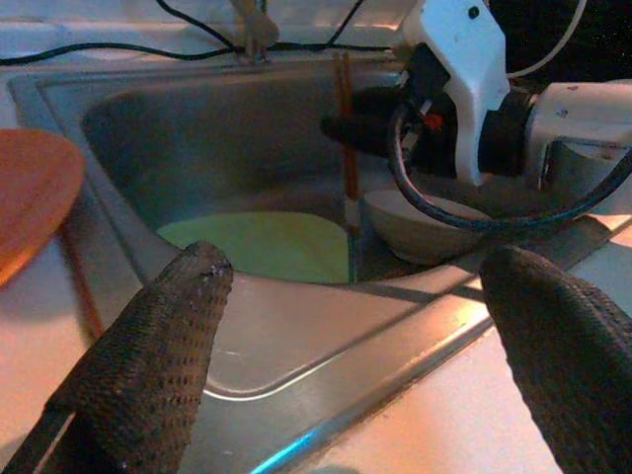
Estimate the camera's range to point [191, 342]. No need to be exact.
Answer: Its depth is about 7 centimetres.
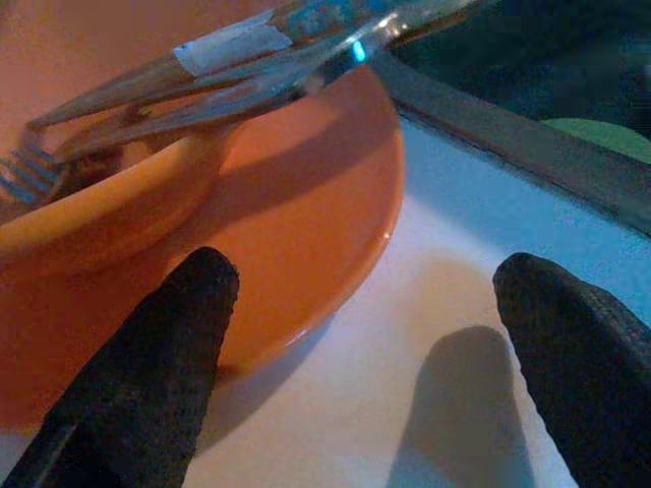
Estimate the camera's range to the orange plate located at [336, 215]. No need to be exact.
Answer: Its depth is about 13 centimetres.
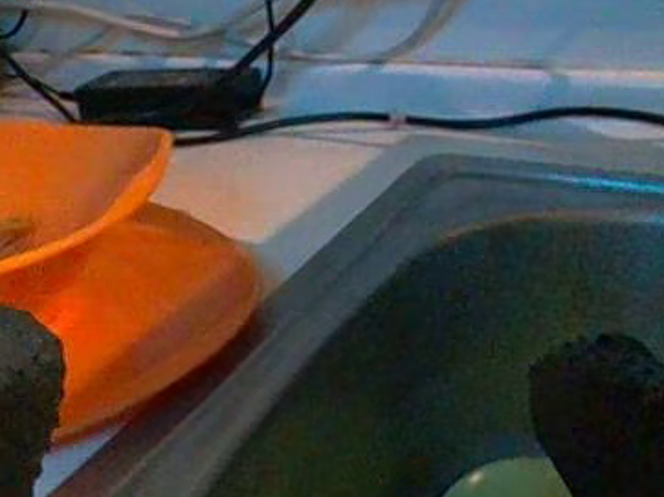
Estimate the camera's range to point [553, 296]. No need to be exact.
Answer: Its depth is about 39 centimetres.
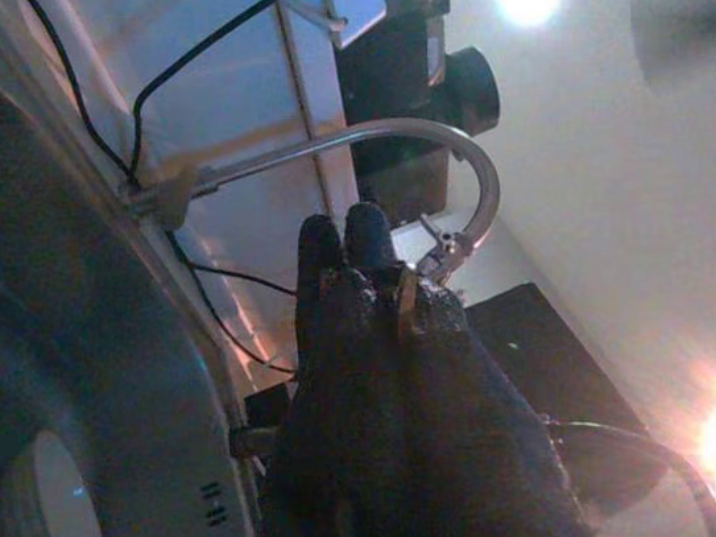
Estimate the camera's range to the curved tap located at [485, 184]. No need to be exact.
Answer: Its depth is about 45 centimetres.
